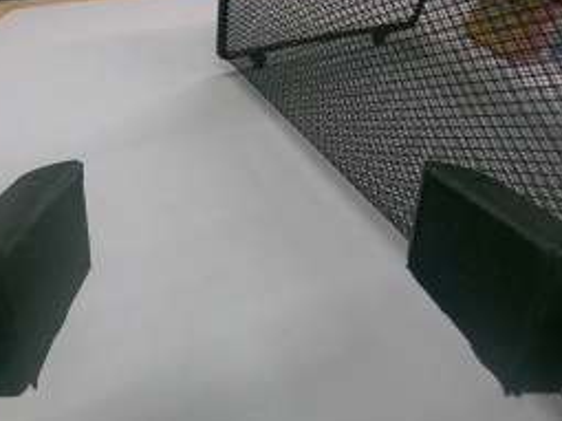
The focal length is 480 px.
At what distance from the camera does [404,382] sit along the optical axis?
0.17 m

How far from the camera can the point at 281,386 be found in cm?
16.6

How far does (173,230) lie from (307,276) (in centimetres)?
6.3

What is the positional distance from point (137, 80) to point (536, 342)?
283 millimetres

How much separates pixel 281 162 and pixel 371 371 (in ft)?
0.40

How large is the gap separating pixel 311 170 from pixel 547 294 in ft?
0.59

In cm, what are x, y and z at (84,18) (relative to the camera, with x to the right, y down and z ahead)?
(-16.0, -15.7, 37.1)

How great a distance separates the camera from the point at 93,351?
0.17 metres

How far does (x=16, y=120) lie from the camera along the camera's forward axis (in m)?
0.26

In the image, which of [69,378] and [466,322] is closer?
[466,322]

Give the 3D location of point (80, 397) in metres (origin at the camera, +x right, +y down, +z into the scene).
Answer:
(-0.066, 0.062, 0.152)

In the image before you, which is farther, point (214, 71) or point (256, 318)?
point (214, 71)

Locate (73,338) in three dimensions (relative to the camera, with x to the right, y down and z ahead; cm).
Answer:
(-7.6, 4.7, 16.7)

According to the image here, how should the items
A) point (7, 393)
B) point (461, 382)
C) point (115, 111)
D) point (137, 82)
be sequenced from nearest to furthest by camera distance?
point (7, 393) < point (461, 382) < point (115, 111) < point (137, 82)

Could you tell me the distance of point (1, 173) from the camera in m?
0.23

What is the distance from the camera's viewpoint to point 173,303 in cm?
18.4

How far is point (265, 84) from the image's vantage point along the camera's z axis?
1.015 feet

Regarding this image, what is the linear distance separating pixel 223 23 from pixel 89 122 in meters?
0.10

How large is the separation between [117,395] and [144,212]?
0.291ft

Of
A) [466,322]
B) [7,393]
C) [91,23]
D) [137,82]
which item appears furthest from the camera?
[91,23]

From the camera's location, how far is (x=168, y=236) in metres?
0.21

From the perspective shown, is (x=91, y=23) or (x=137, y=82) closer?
(x=137, y=82)

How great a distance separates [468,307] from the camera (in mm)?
95
